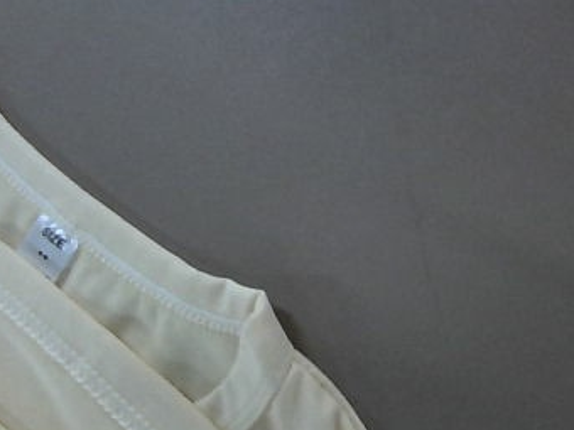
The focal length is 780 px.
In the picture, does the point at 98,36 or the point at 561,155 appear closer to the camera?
the point at 561,155

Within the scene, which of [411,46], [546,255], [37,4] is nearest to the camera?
[546,255]

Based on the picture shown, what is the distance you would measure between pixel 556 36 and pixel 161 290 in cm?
14.1

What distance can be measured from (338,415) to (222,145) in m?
0.09

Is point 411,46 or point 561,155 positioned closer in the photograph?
point 561,155

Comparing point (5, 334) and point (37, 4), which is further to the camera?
point (37, 4)

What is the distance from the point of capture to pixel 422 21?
0.23 m

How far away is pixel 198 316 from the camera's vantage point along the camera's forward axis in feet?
0.78

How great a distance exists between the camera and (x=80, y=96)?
27.7 cm

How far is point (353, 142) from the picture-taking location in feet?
0.78

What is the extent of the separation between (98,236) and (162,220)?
2.3 cm

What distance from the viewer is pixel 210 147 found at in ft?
0.84

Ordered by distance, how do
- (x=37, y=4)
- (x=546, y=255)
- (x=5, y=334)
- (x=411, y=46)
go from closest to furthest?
(x=546, y=255), (x=411, y=46), (x=5, y=334), (x=37, y=4)

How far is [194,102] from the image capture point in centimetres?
26.0

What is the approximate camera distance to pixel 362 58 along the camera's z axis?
0.24m

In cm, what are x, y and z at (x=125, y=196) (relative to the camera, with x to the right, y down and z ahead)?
(-5.4, -0.6, 26.5)

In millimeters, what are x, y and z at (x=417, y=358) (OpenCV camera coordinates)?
(38, 41, 222)

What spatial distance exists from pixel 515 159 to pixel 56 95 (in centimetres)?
16.0

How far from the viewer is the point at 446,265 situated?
22.2 centimetres

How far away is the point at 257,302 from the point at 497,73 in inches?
3.79

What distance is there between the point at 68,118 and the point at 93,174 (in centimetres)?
2.3

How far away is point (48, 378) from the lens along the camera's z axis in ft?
0.82

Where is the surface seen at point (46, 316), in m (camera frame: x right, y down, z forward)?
(-0.078, 0.033, 0.258)
